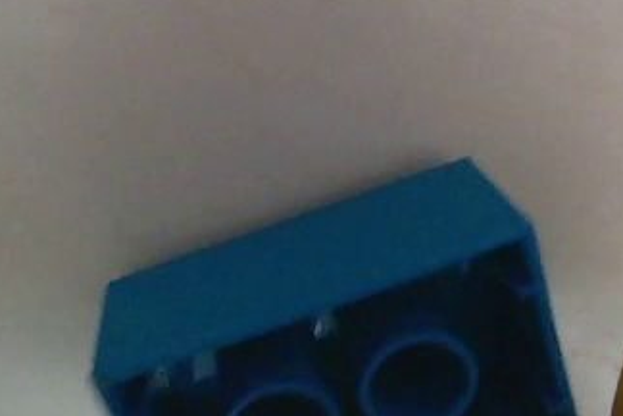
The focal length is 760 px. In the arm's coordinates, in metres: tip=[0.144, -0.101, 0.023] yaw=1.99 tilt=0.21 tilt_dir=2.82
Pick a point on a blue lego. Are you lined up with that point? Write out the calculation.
Blue lego: at (333, 384)
Where the gripper would land: (277, 390)
Error right in the picture ≈ 0.005 m
Error up in the picture ≈ 0.006 m
Picture right, in the arm's axes = (cos(yaw), sin(yaw)) = (cos(1.99), sin(1.99)) = (-0.407, 0.913)
Picture up, in the arm's axes = (-sin(yaw), cos(yaw)) = (-0.913, -0.407)
Move = error right · picture right + error up · picture up = 0.005 · (-0.407, 0.913) + 0.006 · (-0.913, -0.407) = (-0.008, 0.002) m
Target = tip + move = (0.144, -0.101) + (-0.008, 0.002) = (0.136, -0.099) m
Distance to move = √((-0.008)² + 0.002²) = 0.008 m
Lined up (within 0.02 m)? 0.008 < 0.02, so yes
